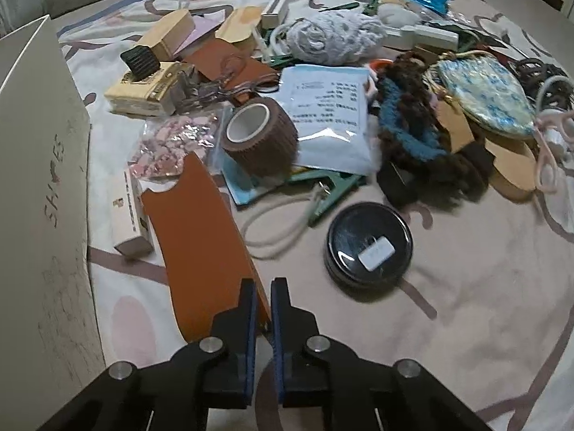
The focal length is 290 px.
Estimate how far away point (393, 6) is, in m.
0.24
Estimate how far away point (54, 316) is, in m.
0.10
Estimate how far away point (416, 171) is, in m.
0.15
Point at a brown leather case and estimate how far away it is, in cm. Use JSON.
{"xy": [207, 260], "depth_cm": 14.3}
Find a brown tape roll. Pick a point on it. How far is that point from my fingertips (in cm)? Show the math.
Where the fingertips would meet: pixel (261, 290), depth ≈ 13.1 cm
Brown tape roll: pixel (259, 136), depth ≈ 15.1 cm
Forward = object depth − fingertip depth = 15.1 − 13.1 = 2.0 cm
Right of the fingertips ≈ -0.1 cm
Down from the fingertips ≈ -7.6 cm
Distance = √(forward² + right² + down²) = √(2.0² + (-0.1)² + (-7.6)²) = 7.9 cm
